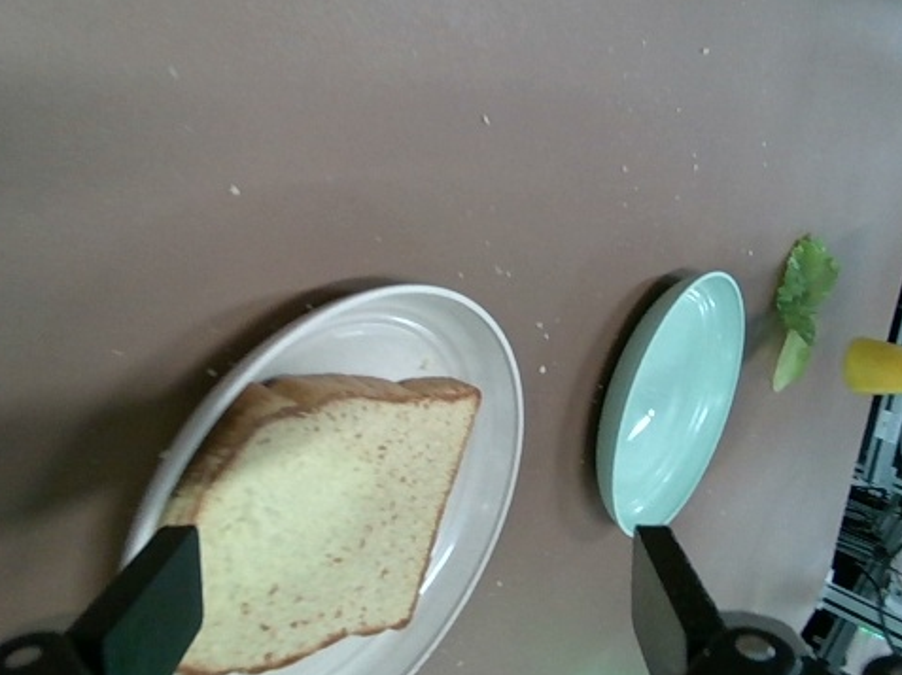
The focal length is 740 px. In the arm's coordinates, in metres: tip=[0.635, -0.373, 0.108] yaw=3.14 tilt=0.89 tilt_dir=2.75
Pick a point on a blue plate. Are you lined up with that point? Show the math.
Blue plate: at (672, 388)
Going straight down, the gripper lands at: (160, 369)
Error right in the picture ≈ 0.374 m
Error up in the picture ≈ -0.184 m
Picture right, in the arm's axes = (cos(yaw), sin(yaw)) = (cos(3.14), sin(3.14)) = (-1.000, 0.002)
Picture up, in the arm's axes = (-sin(yaw), cos(yaw)) = (-0.002, -1.000)
Move = error right × picture right + error up × picture up = 0.374 × (-1.000, 0.002) + (-0.184) × (-0.002, -1.000) = (-0.374, 0.185) m
Target = tip + move = (0.635, -0.373) + (-0.374, 0.185) = (0.261, -0.188) m
Length of the move = √((-0.374)² + 0.185²) = 0.417 m
Lined up (within 0.02 m)? 0.417 ≥ 0.02, so no
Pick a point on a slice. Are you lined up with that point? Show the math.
Slice: at (314, 490)
Going straight down, the gripper lands at: (160, 369)
Error right in the picture ≈ 0.037 m
Error up in the picture ≈ -0.060 m
Picture right, in the arm's axes = (cos(yaw), sin(yaw)) = (cos(3.14), sin(3.14)) = (-1.000, 0.002)
Picture up, in the arm's axes = (-sin(yaw), cos(yaw)) = (-0.002, -1.000)
Move = error right × picture right + error up × picture up = 0.037 × (-1.000, 0.002) + (-0.060) × (-0.002, -1.000) = (-0.037, 0.060) m
Target = tip + move = (0.635, -0.373) + (-0.037, 0.060) = (0.598, -0.313) m
Length of the move = √((-0.037)² + 0.060²) = 0.070 m
Lined up (within 0.02 m)? 0.070 ≥ 0.02, so no
